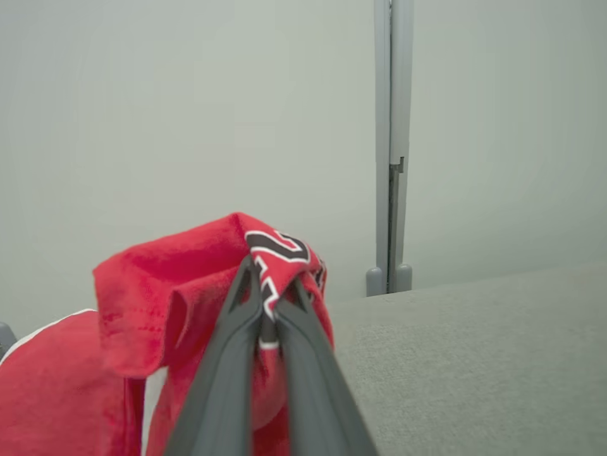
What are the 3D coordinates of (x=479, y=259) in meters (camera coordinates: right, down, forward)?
(0.445, 0.082, 0.820)

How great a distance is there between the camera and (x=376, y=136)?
2.234ft

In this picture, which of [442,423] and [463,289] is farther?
[463,289]

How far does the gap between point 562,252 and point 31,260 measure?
131.9 centimetres

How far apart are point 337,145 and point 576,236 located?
66.9 centimetres

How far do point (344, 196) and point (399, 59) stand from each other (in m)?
0.289

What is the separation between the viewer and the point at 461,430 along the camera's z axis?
24.8 centimetres

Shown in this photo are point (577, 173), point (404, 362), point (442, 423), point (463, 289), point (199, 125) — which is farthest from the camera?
point (577, 173)

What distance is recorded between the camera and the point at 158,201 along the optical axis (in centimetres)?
66.1

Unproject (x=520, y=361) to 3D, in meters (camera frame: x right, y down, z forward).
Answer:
(0.212, 0.131, 0.311)

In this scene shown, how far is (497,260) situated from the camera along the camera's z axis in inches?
32.56

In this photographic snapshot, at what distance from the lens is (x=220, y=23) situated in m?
0.568

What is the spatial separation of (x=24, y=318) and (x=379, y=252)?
91.9 cm

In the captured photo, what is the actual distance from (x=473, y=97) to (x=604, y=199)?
0.449m

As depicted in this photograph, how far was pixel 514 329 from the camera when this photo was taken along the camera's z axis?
0.358m

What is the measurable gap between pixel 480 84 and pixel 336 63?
301 mm

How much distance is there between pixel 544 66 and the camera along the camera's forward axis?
669mm

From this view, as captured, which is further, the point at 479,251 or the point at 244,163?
the point at 479,251

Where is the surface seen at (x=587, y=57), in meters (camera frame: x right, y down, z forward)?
(0.585, -0.351, 0.673)

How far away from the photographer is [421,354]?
0.334 meters

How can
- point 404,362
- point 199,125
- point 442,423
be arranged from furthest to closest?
point 199,125 > point 404,362 > point 442,423

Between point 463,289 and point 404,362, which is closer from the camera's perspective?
point 404,362

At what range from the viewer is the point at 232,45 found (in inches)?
23.00
